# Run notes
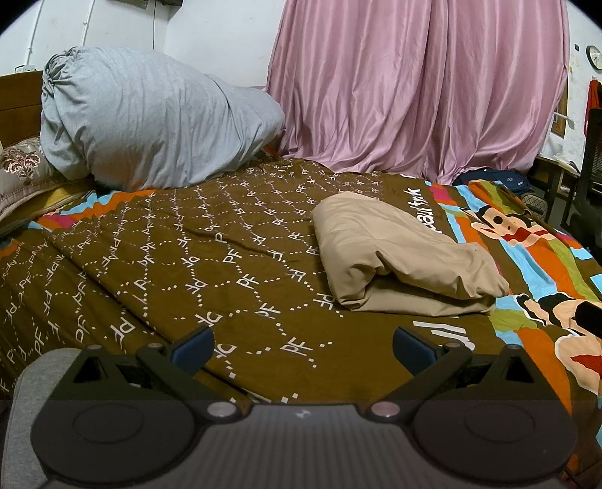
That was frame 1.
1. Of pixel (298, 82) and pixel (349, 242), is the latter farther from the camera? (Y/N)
N
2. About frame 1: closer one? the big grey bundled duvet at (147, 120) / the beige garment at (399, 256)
beige garment
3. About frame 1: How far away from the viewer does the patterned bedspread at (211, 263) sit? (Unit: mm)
397
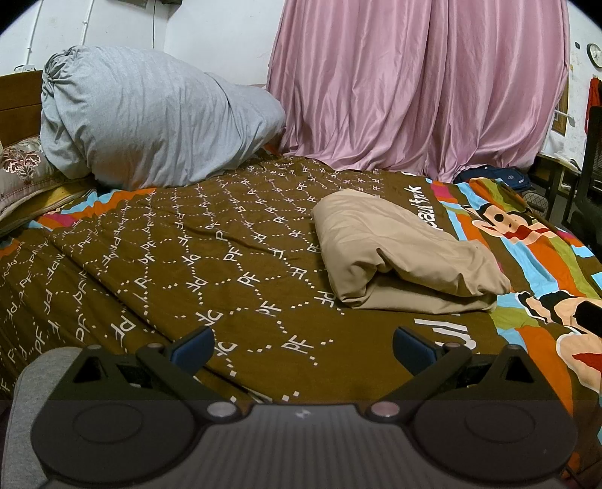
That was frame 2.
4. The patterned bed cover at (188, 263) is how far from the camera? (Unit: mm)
384
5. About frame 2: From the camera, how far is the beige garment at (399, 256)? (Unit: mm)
314
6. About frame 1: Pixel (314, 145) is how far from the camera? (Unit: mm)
1310
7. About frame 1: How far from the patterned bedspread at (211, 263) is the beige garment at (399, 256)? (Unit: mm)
263
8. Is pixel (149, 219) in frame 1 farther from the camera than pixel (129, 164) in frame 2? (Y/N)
N
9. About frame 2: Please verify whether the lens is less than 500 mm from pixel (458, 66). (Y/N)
N
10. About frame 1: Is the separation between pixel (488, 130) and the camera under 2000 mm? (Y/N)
Y
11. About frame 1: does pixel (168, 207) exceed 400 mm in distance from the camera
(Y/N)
Y
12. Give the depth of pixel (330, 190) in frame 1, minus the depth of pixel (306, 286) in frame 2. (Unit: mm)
467
